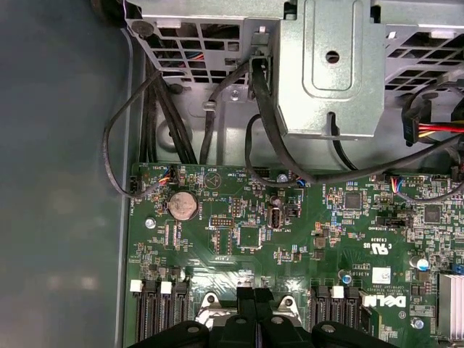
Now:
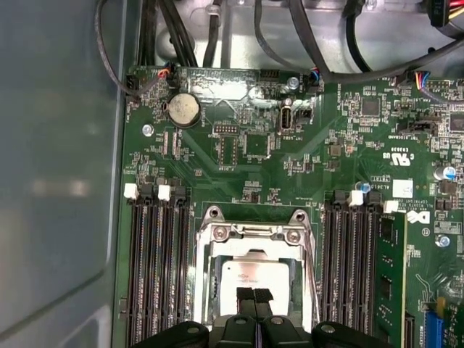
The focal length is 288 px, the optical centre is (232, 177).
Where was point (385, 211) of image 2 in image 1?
[363, 304]
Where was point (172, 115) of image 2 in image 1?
[173, 212]
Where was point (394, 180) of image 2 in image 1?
[374, 268]
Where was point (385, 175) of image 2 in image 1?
[365, 263]
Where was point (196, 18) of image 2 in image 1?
[193, 110]
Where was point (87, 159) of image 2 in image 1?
[97, 268]
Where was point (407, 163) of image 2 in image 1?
[386, 252]
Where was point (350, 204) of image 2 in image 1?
[332, 297]
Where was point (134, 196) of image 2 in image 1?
[139, 290]
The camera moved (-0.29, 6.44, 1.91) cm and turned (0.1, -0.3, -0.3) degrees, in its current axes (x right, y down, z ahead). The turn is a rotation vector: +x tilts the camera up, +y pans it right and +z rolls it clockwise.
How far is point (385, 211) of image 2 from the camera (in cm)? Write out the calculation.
In image 1: (363, 304)
Lens distortion: small
With the camera's turn undone = (363, 304) rotated by (-0.1, 0.3, 0.3) degrees = (364, 306)
Parallax in y = 306 - 211 = 95 px
Pixels from centre = 306 - 177 = 129 px
Depth = (focal length * move down - pixels from centre * move ahead) / parallax = (288 * 6.44 - 129 * 1.91) / 95 = (1854.72 - 246.39) / 95 = 1608.33 / 95 = 16.9 cm
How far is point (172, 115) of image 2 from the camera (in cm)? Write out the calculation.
In image 1: (173, 212)
Lens distortion: small
With the camera's turn undone = (173, 212) rotated by (-0.1, 0.3, 0.3) degrees = (174, 212)
Parallax in y = 212 - 115 = 97 px
Pixels from centre = 212 - 177 = 35 px
Depth = (focal length * move down - pixels from centre * move ahead) / parallax = (288 * 6.44 - 35 * 1.91) / 97 = (1854.72 - 66.85) / 97 = 1787.87 / 97 = 18.4 cm
